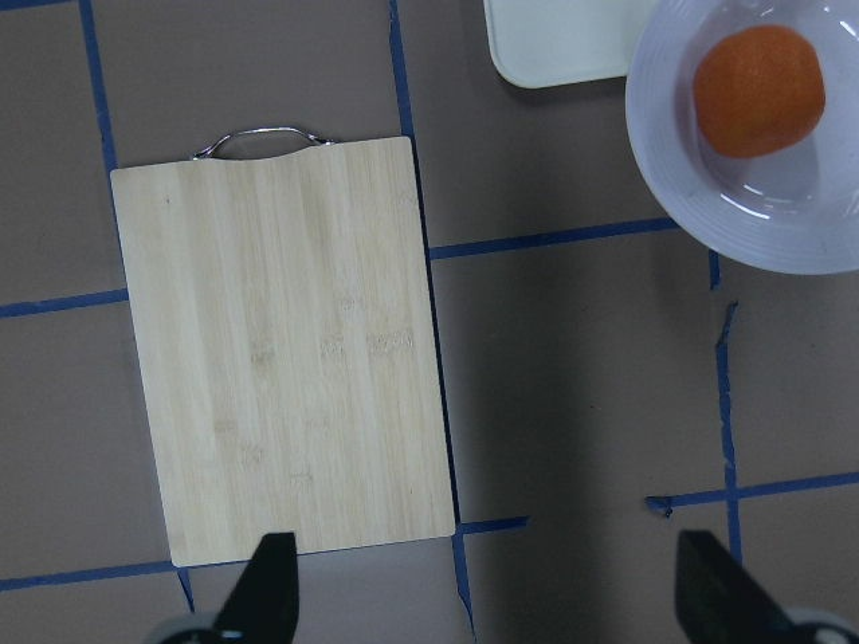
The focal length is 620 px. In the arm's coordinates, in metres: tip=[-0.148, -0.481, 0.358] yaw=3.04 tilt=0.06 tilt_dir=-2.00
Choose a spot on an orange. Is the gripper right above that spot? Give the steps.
Orange: pixel (759, 81)
Spot straight below the gripper: (443, 368)
Error right in the picture ≈ 0.196 m
Error up in the picture ≈ 0.192 m
Picture right, in the arm's axes = (cos(yaw), sin(yaw)) = (cos(3.04), sin(3.04)) = (-0.995, 0.101)
Picture up, in the arm's axes = (-sin(yaw), cos(yaw)) = (-0.101, -0.995)
Move = error right · picture right + error up · picture up = 0.196 · (-0.995, 0.101) + 0.192 · (-0.101, -0.995) = (-0.214, -0.171) m
Goal = tip + move = (-0.148, -0.481) + (-0.214, -0.171) = (-0.362, -0.652) m
Length of the move = √((-0.214)² + (-0.171)²) = 0.274 m
Lined up (within 0.02 m)? 0.274 ≥ 0.02, so no
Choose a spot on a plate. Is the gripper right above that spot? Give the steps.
Plate: pixel (780, 211)
Spot straight below the gripper: (443, 368)
Error right in the picture ≈ 0.244 m
Error up in the picture ≈ 0.118 m
Picture right, in the arm's axes = (cos(yaw), sin(yaw)) = (cos(3.04), sin(3.04)) = (-0.995, 0.101)
Picture up, in the arm's axes = (-sin(yaw), cos(yaw)) = (-0.101, -0.995)
Move = error right · picture right + error up · picture up = 0.244 · (-0.995, 0.101) + 0.118 · (-0.101, -0.995) = (-0.255, -0.093) m
Goal = tip + move = (-0.148, -0.481) + (-0.255, -0.093) = (-0.403, -0.574) m
Length of the move = √((-0.255)² + (-0.093)²) = 0.271 m
Lined up (within 0.02 m)? 0.271 ≥ 0.02, so no
